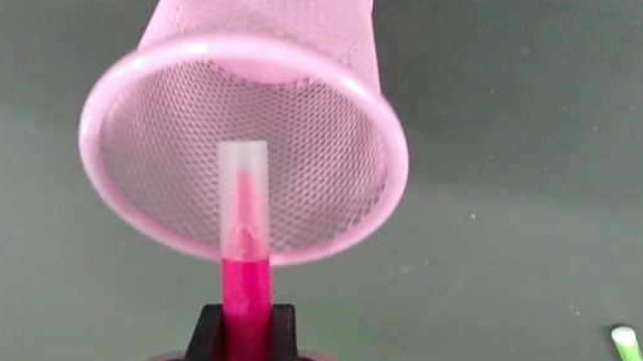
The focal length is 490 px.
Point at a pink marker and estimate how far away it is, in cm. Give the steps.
Position in the image: (241, 158)
Opposite edges: (222, 304), (270, 303)
Size in the image = √((270 - 222)² + (304 - 303)²) = 48 px
Physical size ≈ 1.4 cm
Depth = focal length × physical size / size in the image = 490 × 1.4 / 48 = 14.3 cm
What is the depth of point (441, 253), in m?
0.326
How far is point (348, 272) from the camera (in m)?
0.351
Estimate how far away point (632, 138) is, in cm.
24.1
